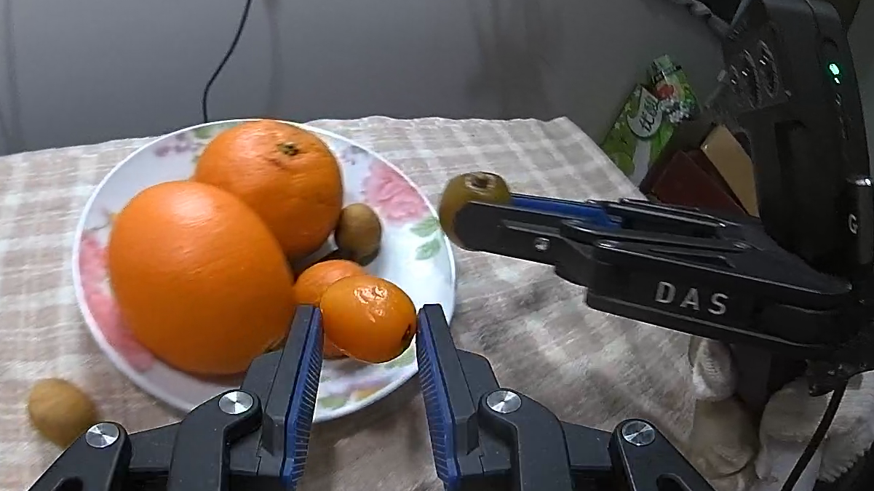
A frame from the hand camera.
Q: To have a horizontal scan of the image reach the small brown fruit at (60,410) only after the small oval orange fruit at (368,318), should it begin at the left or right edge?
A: right
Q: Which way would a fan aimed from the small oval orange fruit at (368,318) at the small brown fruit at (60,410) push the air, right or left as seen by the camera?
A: left
